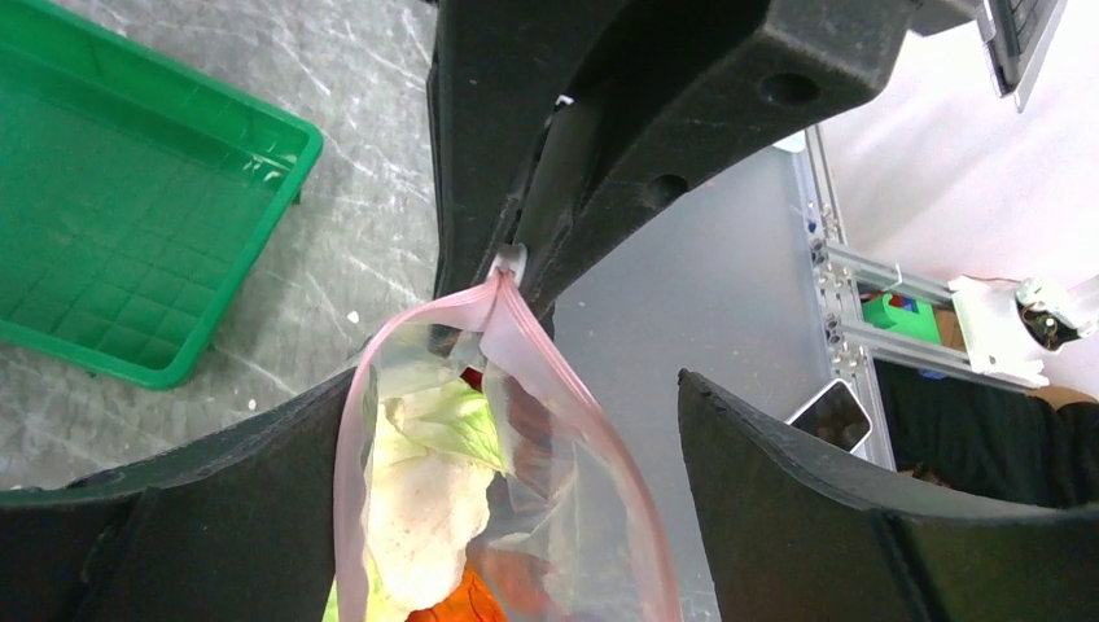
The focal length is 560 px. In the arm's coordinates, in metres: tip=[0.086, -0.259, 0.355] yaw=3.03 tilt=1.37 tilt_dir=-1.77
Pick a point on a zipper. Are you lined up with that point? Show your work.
Zipper: at (350, 441)
Going straight down, the gripper lands at: (525, 380)
Error right in the image ≈ -0.041 m
Error up in the image ≈ -0.020 m
Image right, in the arm's axes = (cos(yaw), sin(yaw)) = (cos(3.03), sin(3.03)) = (-0.994, 0.111)
Image up, in the arm's axes = (-sin(yaw), cos(yaw)) = (-0.111, -0.994)
Move = error right * image right + error up * image up = -0.041 * (-0.994, 0.111) + (-0.020) * (-0.111, -0.994) = (0.043, 0.015) m
Goal = tip + move = (0.086, -0.259) + (0.043, 0.015) = (0.129, -0.244) m
Distance to move = sqrt(0.043^2 + 0.015^2) = 0.046 m
Lined up (within 0.02 m)? 0.046 >= 0.02, so no
